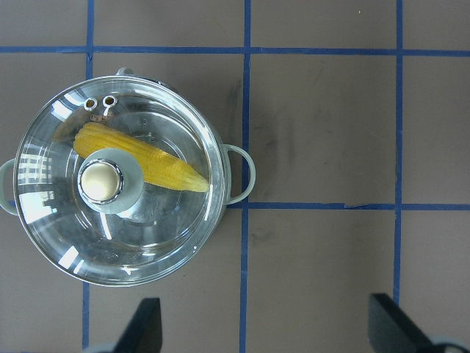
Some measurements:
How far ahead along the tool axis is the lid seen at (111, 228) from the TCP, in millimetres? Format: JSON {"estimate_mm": 310}
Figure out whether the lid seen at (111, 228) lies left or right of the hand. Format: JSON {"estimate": "left"}
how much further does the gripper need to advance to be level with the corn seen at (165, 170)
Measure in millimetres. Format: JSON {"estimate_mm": 277}
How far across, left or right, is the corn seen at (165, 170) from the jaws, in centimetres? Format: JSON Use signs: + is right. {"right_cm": -10.3}
